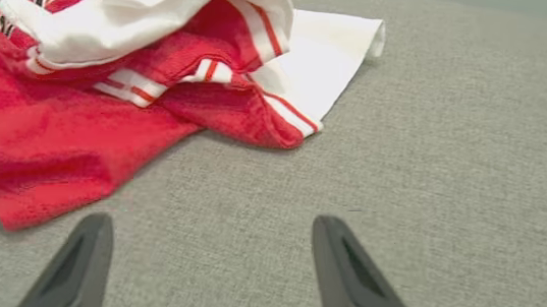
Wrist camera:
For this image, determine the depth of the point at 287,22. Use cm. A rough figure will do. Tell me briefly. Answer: About 26 centimeters from the camera.
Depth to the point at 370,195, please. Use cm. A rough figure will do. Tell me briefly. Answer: It's about 23 centimeters away.
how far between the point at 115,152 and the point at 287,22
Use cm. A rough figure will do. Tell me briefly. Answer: approx 11 centimeters
